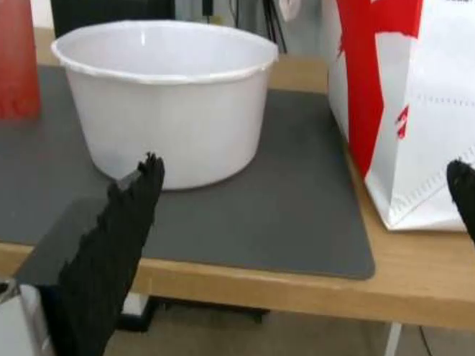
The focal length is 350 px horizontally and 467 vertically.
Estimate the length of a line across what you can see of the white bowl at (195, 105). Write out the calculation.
Actual size ≈ 18.1 cm
Edge pixels: (75, 105), (264, 105)
Apparent size = 264 - 75 = 189 px
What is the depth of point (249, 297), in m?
0.28
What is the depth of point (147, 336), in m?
1.18
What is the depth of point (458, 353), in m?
1.28
